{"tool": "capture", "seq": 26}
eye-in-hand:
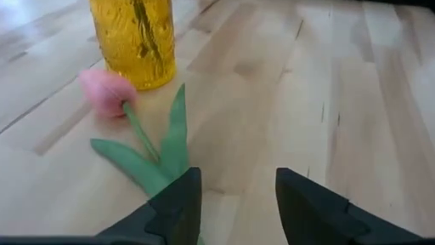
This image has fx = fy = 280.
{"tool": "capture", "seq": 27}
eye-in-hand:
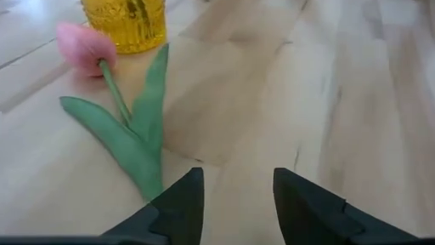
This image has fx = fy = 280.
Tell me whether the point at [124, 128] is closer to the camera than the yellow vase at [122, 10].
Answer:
Yes.
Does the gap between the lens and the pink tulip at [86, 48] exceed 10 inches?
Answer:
No.
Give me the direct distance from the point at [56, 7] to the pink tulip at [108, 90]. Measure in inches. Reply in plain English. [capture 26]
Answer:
Roughly 11.4 inches in a straight line.
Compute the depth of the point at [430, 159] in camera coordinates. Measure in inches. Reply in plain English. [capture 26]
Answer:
Depth: 7.4 inches.
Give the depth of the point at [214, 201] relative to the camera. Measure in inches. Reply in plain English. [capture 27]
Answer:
5.0 inches.
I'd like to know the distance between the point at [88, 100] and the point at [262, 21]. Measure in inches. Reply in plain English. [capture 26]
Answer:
The distance is about 9.9 inches.
